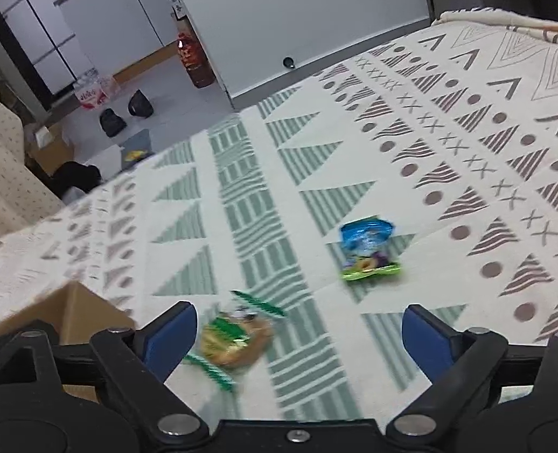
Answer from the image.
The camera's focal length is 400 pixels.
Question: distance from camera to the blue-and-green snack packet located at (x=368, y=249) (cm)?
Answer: The blue-and-green snack packet located at (x=368, y=249) sits about 31.4 centimetres away.

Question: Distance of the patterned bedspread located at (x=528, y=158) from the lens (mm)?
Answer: Around 328 millimetres.

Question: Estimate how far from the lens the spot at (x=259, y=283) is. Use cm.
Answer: It's 37.1 centimetres away.

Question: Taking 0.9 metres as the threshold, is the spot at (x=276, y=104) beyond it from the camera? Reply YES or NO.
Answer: NO

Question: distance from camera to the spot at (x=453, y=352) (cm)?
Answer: 9.2 centimetres, roughly.

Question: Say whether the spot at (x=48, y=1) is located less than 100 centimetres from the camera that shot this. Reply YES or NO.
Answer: NO

